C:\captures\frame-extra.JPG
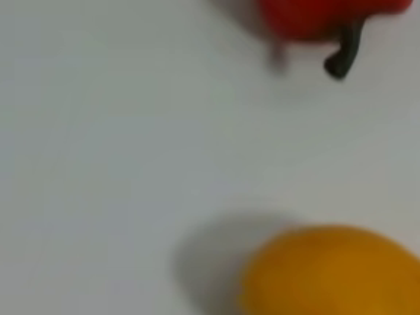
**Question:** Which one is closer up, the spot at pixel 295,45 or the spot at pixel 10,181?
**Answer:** It's the spot at pixel 10,181.

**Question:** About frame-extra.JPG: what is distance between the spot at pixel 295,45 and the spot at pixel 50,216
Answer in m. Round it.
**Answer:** It comes to 0.13 meters.

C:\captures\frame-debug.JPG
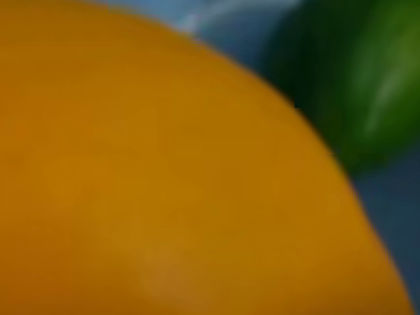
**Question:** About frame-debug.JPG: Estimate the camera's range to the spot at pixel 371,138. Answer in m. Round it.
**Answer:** Roughly 0.26 meters from the viewpoint.

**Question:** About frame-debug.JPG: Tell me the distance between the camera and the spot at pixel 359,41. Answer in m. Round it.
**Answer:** Depth: 0.26 meters.

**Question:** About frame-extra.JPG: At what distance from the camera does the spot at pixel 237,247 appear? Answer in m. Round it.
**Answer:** Estimated at 0.36 meters.

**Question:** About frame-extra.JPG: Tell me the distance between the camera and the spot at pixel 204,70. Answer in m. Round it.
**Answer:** 0.38 meters.

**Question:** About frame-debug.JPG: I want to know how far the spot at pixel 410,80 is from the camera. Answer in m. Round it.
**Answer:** It's roughly 0.26 meters from the lens.

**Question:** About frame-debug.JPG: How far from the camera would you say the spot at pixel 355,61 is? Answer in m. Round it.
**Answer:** 0.26 meters, roughly.

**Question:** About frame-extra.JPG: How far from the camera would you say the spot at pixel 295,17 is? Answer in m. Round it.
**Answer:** Roughly 0.36 meters from the viewpoint.

